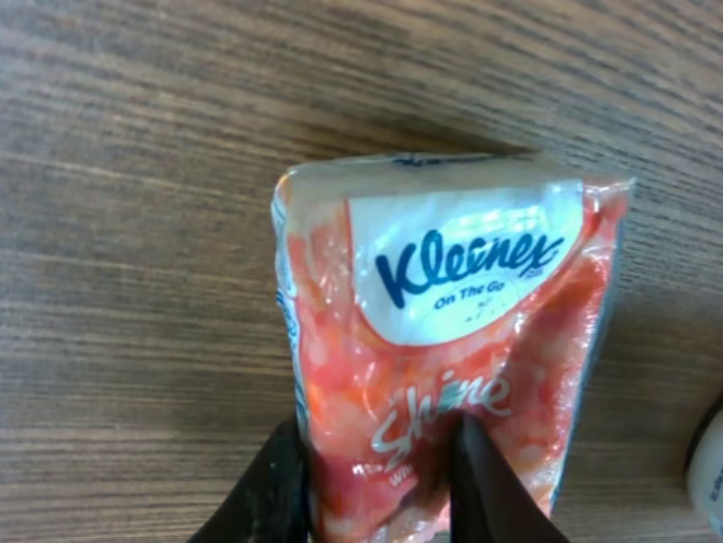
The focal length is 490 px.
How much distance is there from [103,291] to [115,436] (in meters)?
0.030

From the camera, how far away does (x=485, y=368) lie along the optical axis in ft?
0.260

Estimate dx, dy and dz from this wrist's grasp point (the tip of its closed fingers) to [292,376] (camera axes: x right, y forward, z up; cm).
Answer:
(-1.8, 0.4, 1.3)

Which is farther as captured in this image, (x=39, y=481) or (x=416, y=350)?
(x=39, y=481)

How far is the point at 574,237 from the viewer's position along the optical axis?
0.073 metres

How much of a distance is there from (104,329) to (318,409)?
0.042m

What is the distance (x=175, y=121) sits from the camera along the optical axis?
0.077 meters

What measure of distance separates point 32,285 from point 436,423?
6.9 cm

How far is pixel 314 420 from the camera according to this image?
0.073 meters

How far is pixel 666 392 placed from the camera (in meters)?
0.130

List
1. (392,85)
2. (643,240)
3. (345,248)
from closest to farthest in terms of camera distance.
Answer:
(345,248), (392,85), (643,240)

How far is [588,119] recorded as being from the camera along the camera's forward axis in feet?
0.310

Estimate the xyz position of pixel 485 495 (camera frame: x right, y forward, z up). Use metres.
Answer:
(0.016, 0.062, -0.029)

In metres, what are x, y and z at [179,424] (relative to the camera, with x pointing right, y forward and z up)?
(-0.035, 0.097, -0.030)

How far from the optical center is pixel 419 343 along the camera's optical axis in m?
0.071

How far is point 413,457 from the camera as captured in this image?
0.079 meters

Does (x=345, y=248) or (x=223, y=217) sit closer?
(x=345, y=248)

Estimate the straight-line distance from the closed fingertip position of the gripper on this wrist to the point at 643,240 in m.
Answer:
0.074

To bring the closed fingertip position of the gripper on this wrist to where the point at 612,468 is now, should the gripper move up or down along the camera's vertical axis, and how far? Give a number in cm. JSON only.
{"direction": "down", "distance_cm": 2.3}

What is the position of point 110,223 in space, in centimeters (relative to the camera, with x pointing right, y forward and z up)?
(-4.0, 8.1, 0.8)

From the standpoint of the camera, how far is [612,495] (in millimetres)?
141

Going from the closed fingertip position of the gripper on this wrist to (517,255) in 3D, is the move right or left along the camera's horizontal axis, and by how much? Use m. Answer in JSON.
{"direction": "right", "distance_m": 0.018}

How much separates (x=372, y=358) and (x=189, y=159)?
0.043 m

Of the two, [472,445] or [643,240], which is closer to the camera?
[472,445]

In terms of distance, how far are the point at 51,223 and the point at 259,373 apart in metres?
0.043

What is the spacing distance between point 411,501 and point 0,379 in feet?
0.237

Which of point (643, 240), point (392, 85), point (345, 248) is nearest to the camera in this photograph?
point (345, 248)
